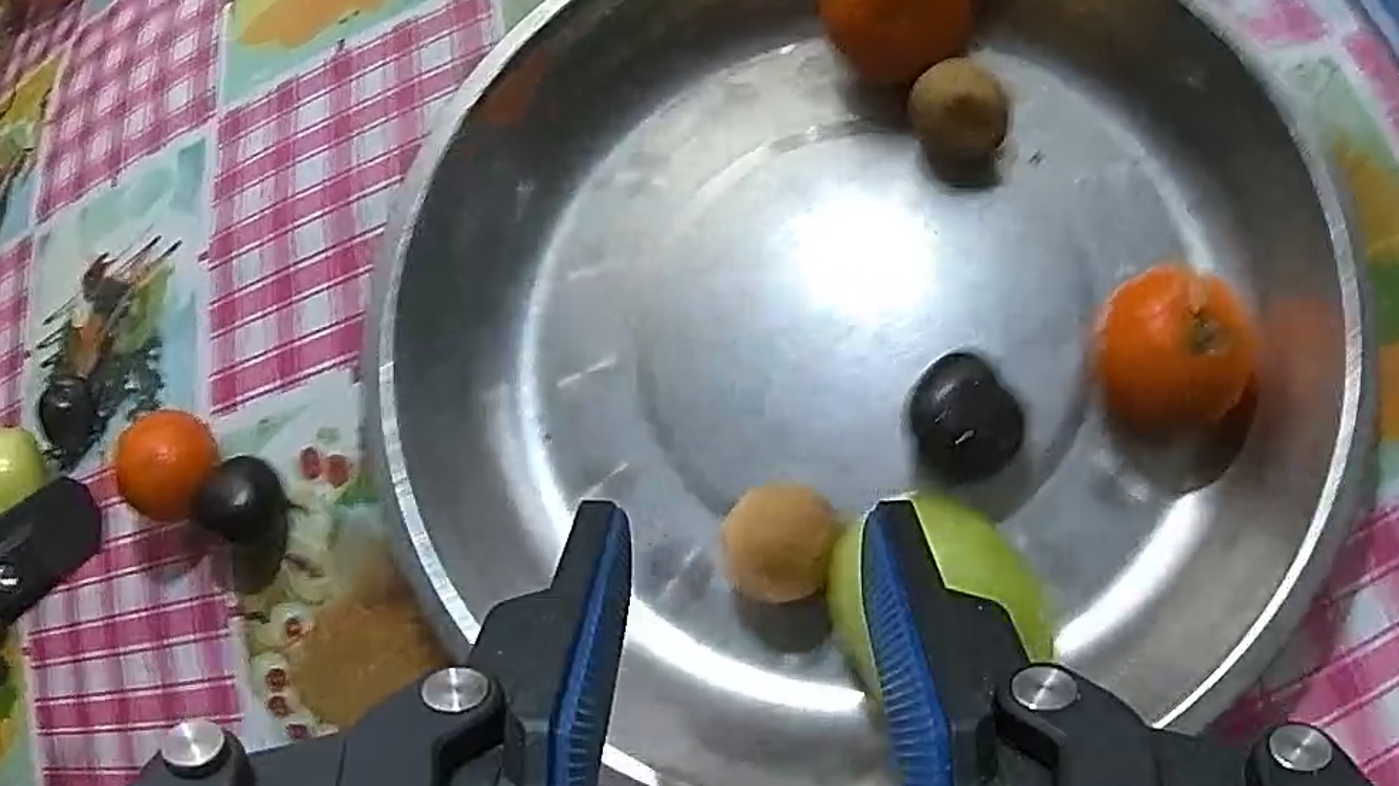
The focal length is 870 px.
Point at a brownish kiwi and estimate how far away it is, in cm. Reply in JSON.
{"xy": [958, 101], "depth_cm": 20.1}
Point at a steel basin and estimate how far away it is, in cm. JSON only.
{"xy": [458, 209], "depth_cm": 22.0}
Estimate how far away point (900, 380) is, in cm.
20.5
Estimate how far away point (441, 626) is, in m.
0.17
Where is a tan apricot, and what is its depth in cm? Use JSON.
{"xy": [779, 540], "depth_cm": 17.7}
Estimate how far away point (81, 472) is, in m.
0.25
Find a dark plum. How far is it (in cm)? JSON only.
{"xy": [968, 415], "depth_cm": 17.9}
